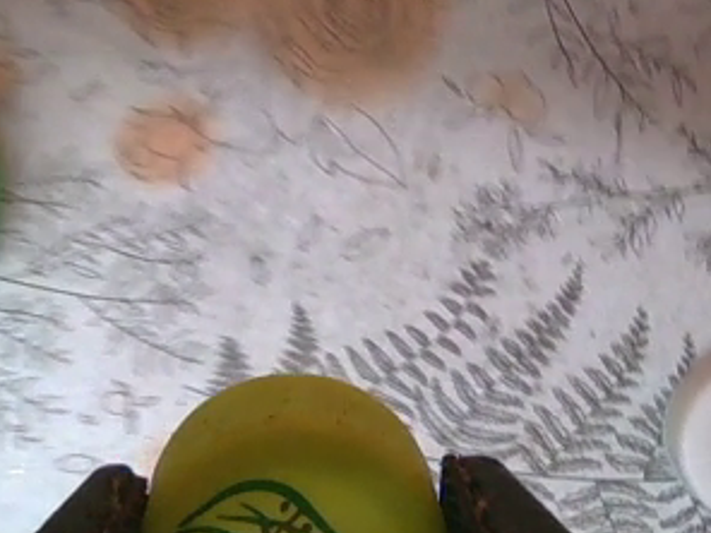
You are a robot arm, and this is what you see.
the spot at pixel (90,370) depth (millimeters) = 230
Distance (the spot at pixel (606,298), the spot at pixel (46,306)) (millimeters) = 135
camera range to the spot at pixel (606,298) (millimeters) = 226
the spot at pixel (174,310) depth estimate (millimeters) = 228
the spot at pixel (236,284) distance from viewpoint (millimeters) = 227
